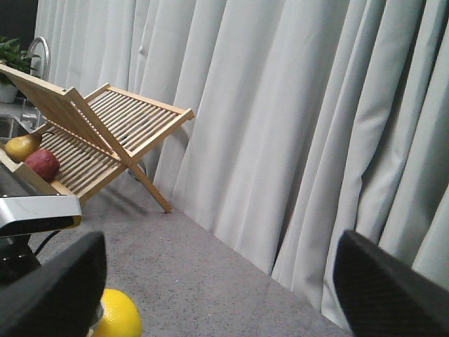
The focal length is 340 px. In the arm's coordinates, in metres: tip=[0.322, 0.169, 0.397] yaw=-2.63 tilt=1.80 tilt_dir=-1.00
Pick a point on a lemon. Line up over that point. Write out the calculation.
Lemon: at (121, 321)
Spot straight below the gripper: below the picture
Gap right in the picture ~ -0.072 m
Gap up in the picture ~ 0.226 m
Picture right, in the arm's axes = (cos(yaw), sin(yaw)) = (cos(-2.63), sin(-2.63)) = (-0.872, -0.490)
Picture up, in the arm's axes = (-sin(yaw), cos(yaw)) = (0.490, -0.872)
Move = gap right * picture right + gap up * picture up = -0.072 * (-0.872, -0.490) + 0.226 * (0.490, -0.872) = (0.174, -0.162) m
Target = tip + move = (0.322, 0.169) + (0.174, -0.162) = (0.496, 0.007) m
Length of the move = sqrt(0.174**2 + (-0.162)**2) = 0.238 m
Lined up already (within 0.02 m)? 0.238 >= 0.02, so no
